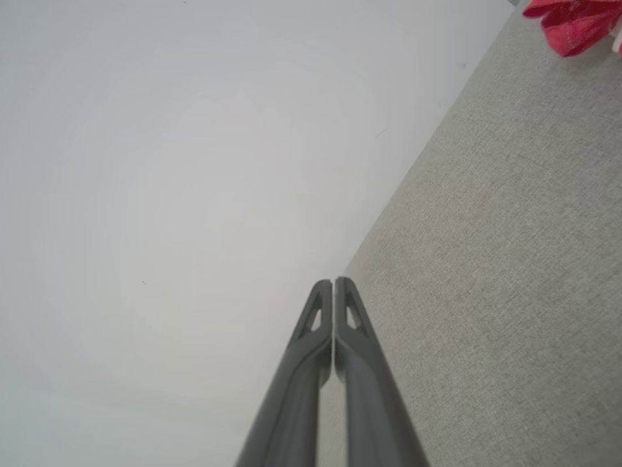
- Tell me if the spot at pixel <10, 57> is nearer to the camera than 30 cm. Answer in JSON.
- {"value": false}
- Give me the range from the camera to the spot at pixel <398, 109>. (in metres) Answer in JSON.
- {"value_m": 0.543}
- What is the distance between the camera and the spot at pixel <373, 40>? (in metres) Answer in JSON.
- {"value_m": 0.493}
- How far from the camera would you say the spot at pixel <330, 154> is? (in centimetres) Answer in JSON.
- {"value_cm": 58.4}
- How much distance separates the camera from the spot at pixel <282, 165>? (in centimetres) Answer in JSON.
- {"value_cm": 59.4}
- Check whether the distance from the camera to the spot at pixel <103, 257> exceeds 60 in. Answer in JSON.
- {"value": false}
